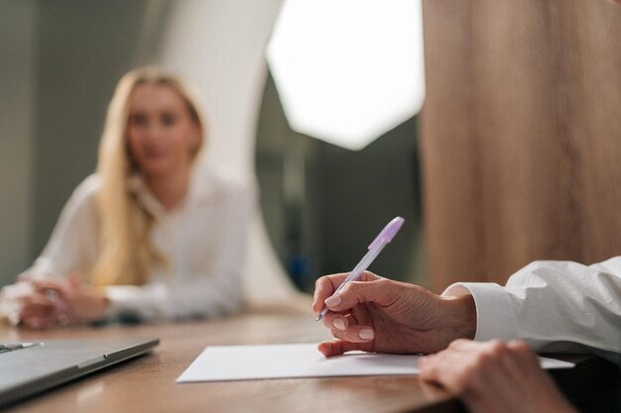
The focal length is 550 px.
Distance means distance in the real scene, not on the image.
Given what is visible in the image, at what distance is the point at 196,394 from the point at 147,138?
153cm

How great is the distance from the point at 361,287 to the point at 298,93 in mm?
1725

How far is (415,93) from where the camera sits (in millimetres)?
1497

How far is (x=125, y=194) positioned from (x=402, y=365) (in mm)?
1385

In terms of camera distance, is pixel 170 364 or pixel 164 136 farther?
pixel 164 136

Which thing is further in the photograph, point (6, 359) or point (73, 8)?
point (73, 8)

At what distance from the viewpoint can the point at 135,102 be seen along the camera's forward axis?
1.85m

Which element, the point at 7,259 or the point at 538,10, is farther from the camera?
the point at 7,259

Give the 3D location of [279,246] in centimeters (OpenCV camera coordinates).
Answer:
(-13, 16, 222)

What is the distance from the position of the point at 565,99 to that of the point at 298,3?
5.06ft

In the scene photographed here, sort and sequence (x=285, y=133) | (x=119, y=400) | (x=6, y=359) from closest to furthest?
(x=119, y=400) < (x=6, y=359) < (x=285, y=133)

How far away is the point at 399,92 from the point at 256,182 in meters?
0.93

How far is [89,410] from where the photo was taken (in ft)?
1.23

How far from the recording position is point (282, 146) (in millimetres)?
2205

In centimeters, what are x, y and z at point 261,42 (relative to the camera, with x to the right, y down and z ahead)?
(-20, -67, 223)

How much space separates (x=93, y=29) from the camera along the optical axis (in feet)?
7.99

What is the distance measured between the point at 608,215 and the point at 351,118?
1.18m

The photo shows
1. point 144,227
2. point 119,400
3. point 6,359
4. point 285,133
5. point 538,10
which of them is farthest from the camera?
point 285,133

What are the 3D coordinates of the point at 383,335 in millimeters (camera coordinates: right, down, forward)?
(78, 137, 582)

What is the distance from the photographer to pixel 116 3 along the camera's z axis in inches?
95.1

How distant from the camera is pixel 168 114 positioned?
1868 mm

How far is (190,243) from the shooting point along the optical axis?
68.2 inches

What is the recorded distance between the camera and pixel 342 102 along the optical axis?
192 cm
